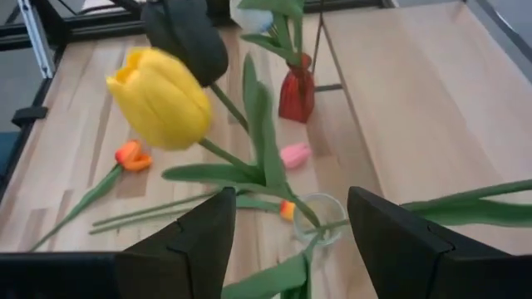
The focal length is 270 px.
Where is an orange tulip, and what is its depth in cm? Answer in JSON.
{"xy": [134, 160], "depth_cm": 41.9}
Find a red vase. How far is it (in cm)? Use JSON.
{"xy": [296, 100], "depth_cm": 43.4}
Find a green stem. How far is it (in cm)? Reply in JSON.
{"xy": [98, 191], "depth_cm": 41.3}
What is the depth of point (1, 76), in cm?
56.5
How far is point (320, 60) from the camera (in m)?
0.54
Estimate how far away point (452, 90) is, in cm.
29.1
